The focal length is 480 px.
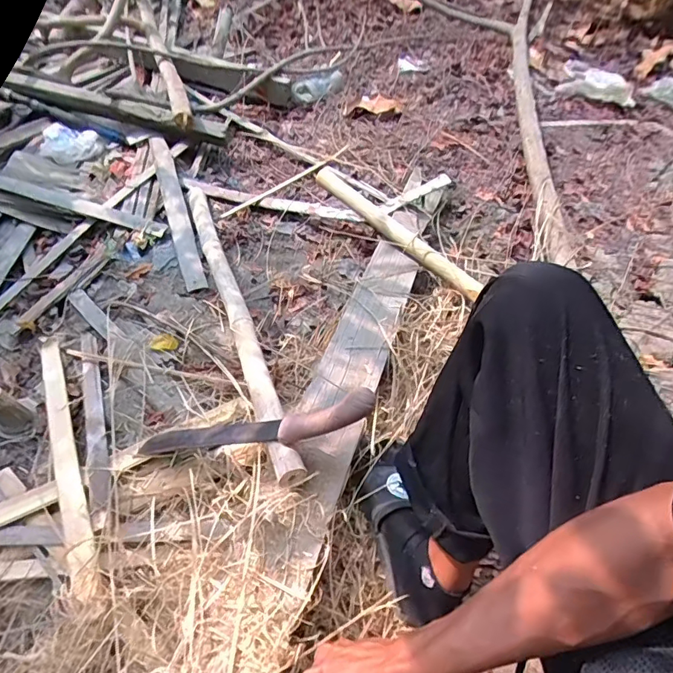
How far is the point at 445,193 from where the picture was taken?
1175mm

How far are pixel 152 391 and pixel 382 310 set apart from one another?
0.434 meters

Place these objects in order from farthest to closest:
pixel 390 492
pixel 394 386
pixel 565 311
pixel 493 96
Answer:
pixel 493 96
pixel 394 386
pixel 390 492
pixel 565 311

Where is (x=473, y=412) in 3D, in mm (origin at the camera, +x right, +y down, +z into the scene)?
(124, 69, 431)

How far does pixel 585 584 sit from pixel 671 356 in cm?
78.1

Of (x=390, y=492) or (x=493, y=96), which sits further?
(x=493, y=96)

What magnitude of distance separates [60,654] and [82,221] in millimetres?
921

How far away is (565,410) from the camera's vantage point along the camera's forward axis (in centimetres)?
38.4

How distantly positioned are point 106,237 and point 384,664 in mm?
1052

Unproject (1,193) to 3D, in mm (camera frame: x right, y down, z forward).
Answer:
(-807, -344, 1151)

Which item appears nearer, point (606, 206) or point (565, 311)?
point (565, 311)

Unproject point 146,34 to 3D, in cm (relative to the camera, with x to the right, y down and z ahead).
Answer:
(-65.0, -103.3, 163.6)

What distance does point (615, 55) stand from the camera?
1.578m

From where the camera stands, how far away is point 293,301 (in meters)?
1.021

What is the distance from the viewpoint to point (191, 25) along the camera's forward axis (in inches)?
80.83

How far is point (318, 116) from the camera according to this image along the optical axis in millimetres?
1574

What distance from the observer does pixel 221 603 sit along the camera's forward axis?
20.44 inches

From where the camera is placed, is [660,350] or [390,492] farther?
[660,350]

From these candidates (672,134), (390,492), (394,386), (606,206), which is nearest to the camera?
(390,492)

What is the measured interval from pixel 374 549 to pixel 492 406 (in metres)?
0.369

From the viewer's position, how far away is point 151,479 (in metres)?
0.743

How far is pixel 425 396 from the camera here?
2.685ft

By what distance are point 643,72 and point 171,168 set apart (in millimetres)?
1429
